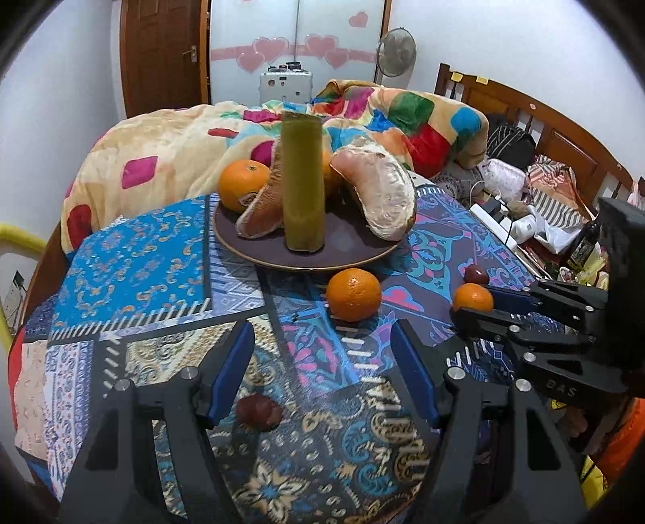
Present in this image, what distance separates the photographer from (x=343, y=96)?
89.5 cm

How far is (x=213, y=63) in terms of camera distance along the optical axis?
1.308 metres

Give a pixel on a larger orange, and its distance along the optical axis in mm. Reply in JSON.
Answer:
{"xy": [354, 294], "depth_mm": 151}

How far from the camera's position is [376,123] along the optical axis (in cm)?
70.4

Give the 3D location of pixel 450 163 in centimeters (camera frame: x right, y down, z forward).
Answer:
(39.4, -29.9, 65.7)

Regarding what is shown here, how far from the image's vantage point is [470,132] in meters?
0.533

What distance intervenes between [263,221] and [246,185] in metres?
0.042

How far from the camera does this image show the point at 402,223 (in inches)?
7.40

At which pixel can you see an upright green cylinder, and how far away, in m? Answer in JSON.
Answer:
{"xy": [302, 181], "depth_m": 0.179}

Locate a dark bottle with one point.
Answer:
(585, 242)

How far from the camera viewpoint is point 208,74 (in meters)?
1.351

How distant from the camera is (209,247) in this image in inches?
8.62

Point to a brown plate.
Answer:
[323,263]

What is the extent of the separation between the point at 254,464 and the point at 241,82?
2162 millimetres

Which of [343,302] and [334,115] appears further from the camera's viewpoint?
[334,115]

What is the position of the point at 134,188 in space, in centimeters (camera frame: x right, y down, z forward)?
(-39.7, -15.2, 39.4)

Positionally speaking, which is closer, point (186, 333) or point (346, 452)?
point (346, 452)

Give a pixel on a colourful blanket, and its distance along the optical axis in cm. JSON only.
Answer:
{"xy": [402, 109], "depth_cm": 64.4}

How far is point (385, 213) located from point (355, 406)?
0.480 feet

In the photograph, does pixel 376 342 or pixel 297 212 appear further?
pixel 297 212

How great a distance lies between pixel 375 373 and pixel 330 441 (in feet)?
0.168

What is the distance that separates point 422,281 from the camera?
200 mm
